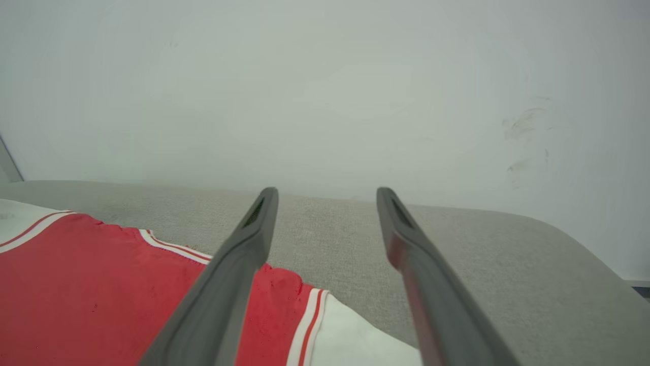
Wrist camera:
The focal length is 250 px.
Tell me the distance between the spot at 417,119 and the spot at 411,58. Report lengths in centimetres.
11.8
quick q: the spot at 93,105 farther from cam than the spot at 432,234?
Yes.
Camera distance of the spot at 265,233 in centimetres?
8.6
